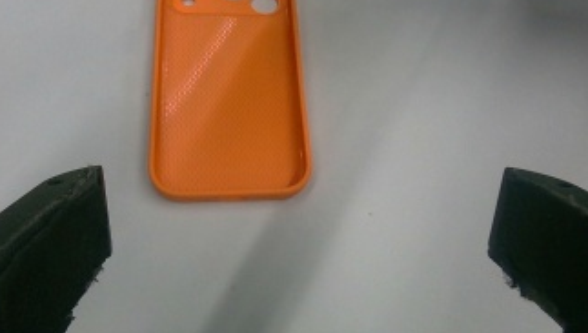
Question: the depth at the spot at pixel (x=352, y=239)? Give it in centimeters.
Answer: Approximately 18.9cm

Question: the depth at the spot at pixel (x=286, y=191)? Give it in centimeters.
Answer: Approximately 18.3cm

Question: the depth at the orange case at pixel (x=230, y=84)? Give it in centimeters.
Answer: Approximately 20.3cm

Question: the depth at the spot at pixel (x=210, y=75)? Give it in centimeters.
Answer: Approximately 20.3cm

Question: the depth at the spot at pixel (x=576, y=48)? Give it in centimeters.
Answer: Approximately 25.5cm

